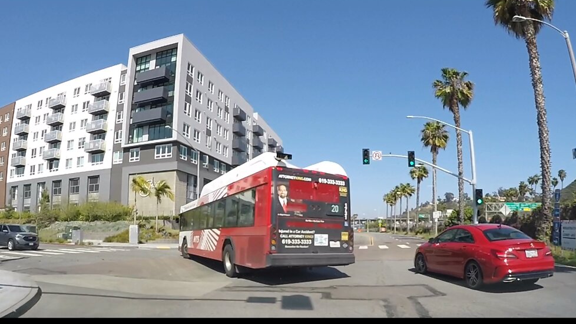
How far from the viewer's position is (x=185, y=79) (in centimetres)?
5395

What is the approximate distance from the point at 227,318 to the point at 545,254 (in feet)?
24.0

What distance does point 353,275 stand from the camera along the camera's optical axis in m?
13.5

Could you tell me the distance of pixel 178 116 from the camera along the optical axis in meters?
51.8

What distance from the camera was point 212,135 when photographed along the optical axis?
203ft

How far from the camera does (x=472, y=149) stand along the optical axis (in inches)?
1160

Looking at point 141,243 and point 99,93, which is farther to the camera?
point 99,93

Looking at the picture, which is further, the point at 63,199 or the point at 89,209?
the point at 63,199

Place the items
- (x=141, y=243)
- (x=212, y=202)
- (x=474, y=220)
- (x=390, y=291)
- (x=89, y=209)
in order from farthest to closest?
(x=89, y=209) > (x=141, y=243) > (x=474, y=220) > (x=212, y=202) > (x=390, y=291)

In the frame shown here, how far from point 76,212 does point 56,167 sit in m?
15.8

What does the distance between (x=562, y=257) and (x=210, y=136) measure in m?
49.4

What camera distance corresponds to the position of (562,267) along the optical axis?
48.7 ft

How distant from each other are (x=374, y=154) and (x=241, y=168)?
1802 cm

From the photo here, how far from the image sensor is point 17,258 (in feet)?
66.6

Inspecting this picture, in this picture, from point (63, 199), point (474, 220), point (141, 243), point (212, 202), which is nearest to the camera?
point (212, 202)

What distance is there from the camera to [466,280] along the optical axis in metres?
10.5

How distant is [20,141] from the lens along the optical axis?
239 feet

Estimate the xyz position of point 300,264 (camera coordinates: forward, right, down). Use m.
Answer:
(11.30, 0.30, 2.59)

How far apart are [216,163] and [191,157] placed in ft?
26.1

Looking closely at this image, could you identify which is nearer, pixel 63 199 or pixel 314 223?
pixel 314 223

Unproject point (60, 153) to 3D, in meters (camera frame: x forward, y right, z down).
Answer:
(65.71, -33.85, -1.28)

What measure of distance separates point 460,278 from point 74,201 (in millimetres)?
60772

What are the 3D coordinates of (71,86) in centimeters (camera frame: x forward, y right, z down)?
(6660, -3276, -1136)
